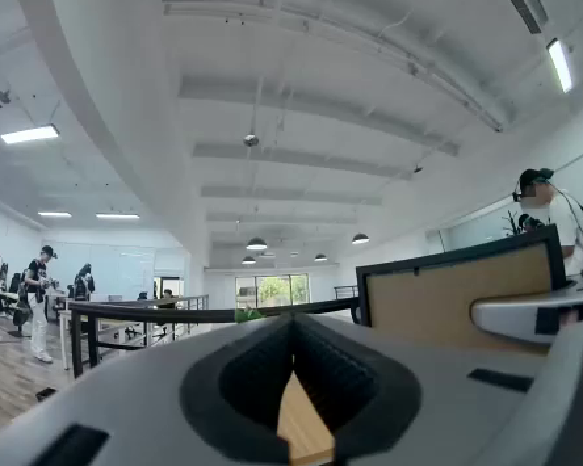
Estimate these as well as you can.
distance camera to the spot at pixel 288,285 (m) = 6.60
distance camera to the spot at pixel 422,242 (m) = 5.12
distance camera to the spot at pixel 166,163 (m) = 2.26
distance camera to the spot at pixel 339,104 (m) = 2.58
